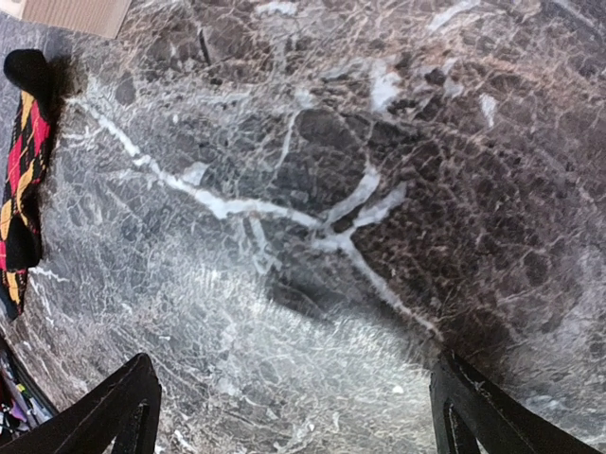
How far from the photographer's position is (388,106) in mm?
86

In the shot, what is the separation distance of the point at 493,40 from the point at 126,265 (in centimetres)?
17.8

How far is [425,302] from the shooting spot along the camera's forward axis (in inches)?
3.64

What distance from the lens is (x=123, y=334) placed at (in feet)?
0.54

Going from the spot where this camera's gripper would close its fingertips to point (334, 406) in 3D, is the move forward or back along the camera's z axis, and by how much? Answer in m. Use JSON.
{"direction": "forward", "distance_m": 0.020}

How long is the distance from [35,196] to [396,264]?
24.5 centimetres

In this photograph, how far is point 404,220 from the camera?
0.09 m

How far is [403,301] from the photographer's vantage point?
3.76 inches

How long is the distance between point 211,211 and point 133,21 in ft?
0.34

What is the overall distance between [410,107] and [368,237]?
4.1 cm

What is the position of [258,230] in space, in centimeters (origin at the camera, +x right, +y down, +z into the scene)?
(-1.2, 0.1, 11.2)

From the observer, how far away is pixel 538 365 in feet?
0.26

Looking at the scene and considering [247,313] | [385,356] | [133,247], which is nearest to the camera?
[385,356]

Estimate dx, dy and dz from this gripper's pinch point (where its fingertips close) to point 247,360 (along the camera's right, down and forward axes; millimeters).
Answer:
(-20, 4, 33)

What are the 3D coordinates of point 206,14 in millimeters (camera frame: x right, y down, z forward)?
(-34, -82, 104)

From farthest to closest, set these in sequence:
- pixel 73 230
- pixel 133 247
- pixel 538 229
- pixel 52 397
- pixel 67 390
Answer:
pixel 52 397
pixel 67 390
pixel 73 230
pixel 133 247
pixel 538 229

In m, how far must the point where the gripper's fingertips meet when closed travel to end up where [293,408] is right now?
0.04

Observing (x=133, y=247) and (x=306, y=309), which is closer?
(x=306, y=309)

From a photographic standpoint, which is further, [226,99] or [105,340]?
[105,340]

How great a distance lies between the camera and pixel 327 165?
3.83 inches

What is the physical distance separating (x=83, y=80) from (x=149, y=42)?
58mm

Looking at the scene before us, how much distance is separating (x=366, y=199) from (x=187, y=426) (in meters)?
0.16

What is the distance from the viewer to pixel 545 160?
0.230ft

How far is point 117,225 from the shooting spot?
0.14 meters

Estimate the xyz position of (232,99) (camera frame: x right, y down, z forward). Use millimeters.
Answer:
(-22, -44, 106)

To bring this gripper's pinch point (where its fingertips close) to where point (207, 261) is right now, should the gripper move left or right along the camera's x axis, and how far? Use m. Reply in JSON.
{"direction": "left", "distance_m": 0.034}
